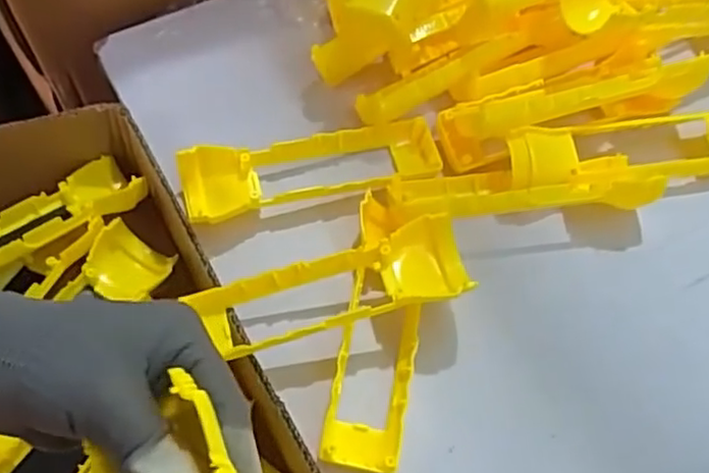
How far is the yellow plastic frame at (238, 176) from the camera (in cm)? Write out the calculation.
Edges: (180, 188), (440, 155)
Real size ≈ 16.8 cm
Size in pixels = √((440 − 180)² + (188 − 155)²) = 262 px
Focal length ≈ 680 px
Depth = focal length × real size / size in pixels = 680 × 16.8 / 262 = 43.6 cm
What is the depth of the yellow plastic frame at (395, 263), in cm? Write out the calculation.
Edges: (209, 333), (458, 248)
Real size ≈ 14.9 cm
Size in pixels = √((458 − 209)² + (333 − 248)²) = 263 px
Depth = focal length × real size / size in pixels = 680 × 14.9 / 263 = 38.5 cm
